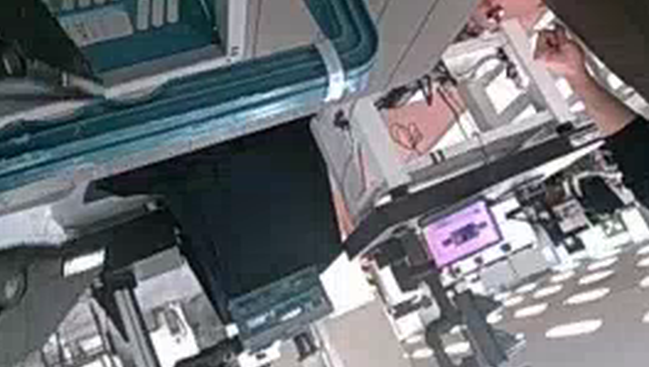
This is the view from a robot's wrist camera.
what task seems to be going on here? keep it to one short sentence Someone seems to be handling a pale frame with wires around it, but the exact task isn't clear.
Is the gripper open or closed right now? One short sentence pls I can't tell, since the gripper's jaws aren't clearly visible in this view.
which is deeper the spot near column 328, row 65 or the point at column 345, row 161 point at column 345, row 161
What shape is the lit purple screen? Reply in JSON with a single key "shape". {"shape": "rectangle"}
